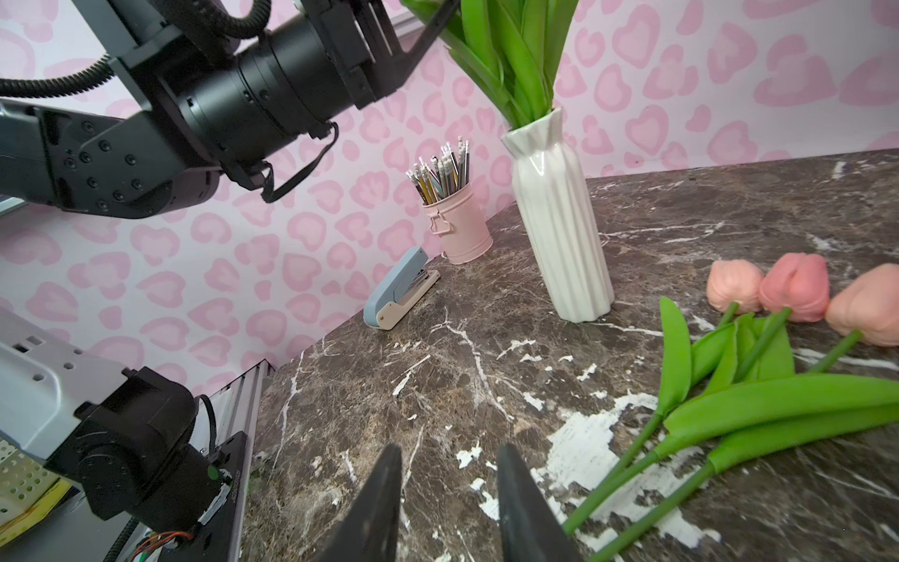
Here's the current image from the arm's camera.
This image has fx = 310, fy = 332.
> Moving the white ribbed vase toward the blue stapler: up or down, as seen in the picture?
down
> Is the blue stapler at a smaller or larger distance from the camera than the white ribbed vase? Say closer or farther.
farther
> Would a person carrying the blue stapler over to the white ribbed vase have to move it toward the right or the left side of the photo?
right
